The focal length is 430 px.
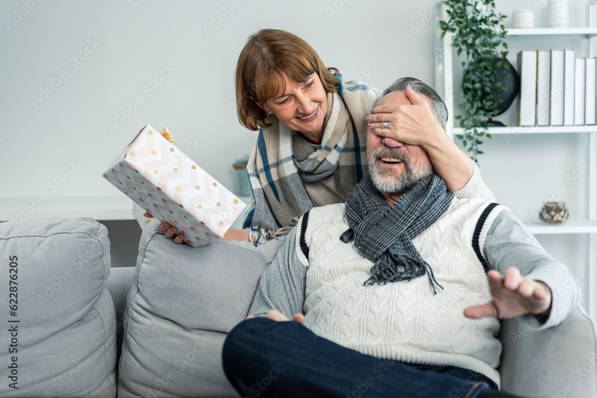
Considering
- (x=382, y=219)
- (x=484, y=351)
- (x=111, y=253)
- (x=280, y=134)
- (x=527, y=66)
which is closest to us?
(x=484, y=351)

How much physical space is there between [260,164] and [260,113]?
19 cm

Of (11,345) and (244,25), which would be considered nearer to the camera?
(11,345)

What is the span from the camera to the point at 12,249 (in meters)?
1.10

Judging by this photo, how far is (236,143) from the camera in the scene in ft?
7.97

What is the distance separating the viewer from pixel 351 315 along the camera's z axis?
104 centimetres

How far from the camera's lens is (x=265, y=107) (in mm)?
1502

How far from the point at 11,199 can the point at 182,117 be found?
3.56 feet

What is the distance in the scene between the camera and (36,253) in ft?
3.63

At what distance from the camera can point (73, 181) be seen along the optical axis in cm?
247

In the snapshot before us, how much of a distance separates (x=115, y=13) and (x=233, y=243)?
1.70 meters

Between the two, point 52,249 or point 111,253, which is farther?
point 111,253

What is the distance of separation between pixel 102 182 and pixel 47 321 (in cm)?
154

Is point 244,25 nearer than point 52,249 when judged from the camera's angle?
No

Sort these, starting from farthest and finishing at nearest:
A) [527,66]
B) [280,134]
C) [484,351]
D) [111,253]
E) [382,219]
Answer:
[111,253], [527,66], [280,134], [382,219], [484,351]

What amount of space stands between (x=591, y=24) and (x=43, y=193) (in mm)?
3103

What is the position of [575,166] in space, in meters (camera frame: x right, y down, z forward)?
(1.50, -0.18, 2.35)

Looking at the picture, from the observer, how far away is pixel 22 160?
2.46 meters

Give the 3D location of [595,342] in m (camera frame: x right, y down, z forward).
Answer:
(0.55, 0.27, 0.81)

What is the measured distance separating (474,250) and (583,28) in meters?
1.65

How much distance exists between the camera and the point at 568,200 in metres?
2.37

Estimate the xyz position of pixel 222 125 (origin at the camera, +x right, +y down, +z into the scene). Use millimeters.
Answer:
(-421, -412, 2414)

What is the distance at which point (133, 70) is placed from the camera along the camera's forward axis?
2377 millimetres
